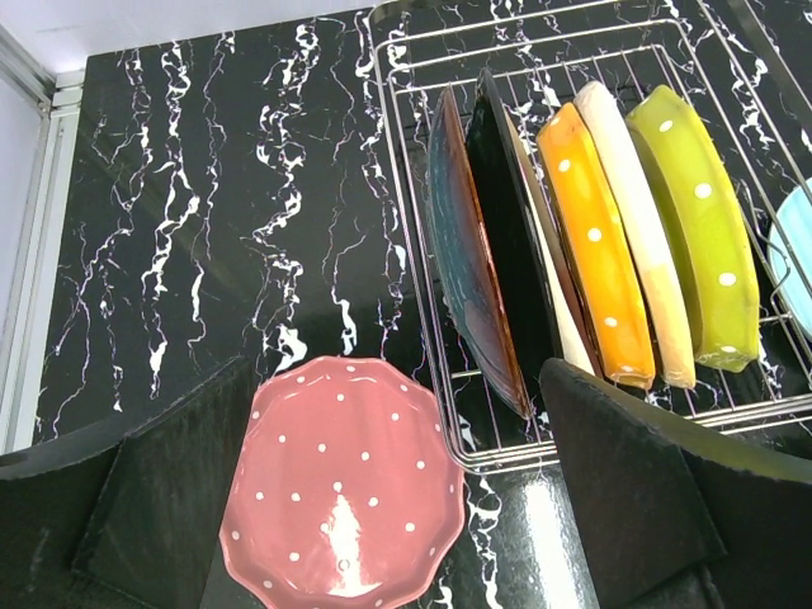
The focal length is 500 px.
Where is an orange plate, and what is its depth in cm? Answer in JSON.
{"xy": [602, 265], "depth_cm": 25.7}
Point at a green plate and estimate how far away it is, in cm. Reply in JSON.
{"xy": [698, 206], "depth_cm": 25.5}
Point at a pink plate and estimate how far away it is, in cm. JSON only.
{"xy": [345, 513], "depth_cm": 38.0}
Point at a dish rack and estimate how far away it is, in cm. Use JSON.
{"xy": [632, 45], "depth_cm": 53.4}
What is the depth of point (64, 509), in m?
0.065
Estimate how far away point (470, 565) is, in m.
0.368
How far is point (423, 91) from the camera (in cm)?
53.4
